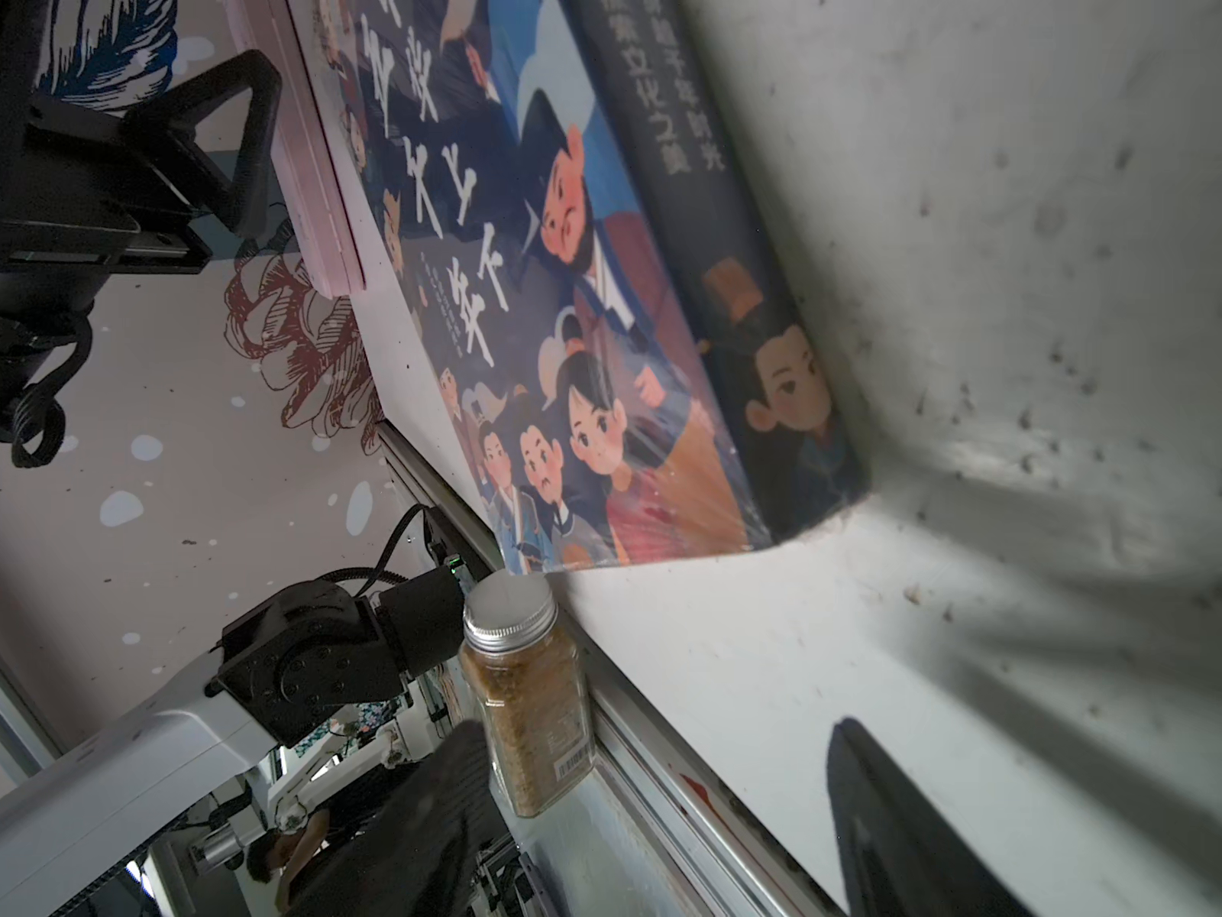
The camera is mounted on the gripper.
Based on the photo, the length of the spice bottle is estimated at 12.2cm.
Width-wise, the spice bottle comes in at 5.0cm.
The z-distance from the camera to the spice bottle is 23.9cm.
